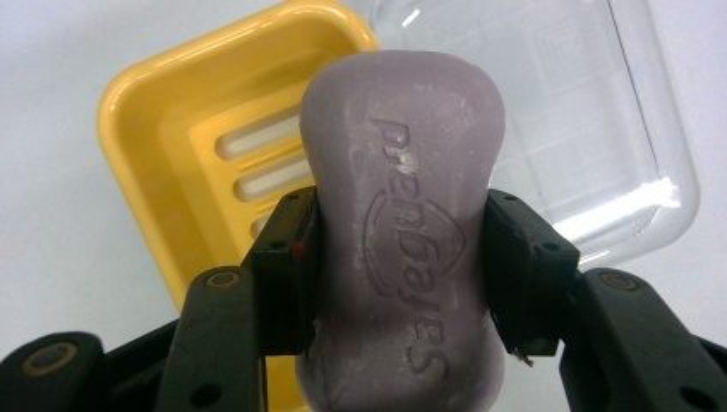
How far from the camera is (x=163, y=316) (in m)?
0.159

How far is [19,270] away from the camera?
15.6cm

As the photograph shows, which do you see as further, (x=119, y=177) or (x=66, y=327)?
(x=66, y=327)

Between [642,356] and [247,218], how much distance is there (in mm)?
125

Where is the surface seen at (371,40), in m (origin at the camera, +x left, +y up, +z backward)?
(-0.002, 0.050, -0.112)

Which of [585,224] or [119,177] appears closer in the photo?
[119,177]

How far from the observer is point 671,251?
15.7 centimetres

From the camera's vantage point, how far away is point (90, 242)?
0.155 m

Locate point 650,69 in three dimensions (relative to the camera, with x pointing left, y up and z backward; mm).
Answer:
(-114, 55, -147)

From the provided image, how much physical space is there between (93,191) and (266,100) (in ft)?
0.275

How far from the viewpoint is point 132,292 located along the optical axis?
0.158 metres

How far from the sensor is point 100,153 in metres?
0.150

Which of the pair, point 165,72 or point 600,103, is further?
point 600,103

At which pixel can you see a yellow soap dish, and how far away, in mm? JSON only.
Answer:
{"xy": [180, 146], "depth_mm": 136}

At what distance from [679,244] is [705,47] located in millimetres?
80

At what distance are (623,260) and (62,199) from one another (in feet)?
0.776

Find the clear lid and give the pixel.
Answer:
(592, 112)

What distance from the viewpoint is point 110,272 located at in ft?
0.513

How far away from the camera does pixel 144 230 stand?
0.117m
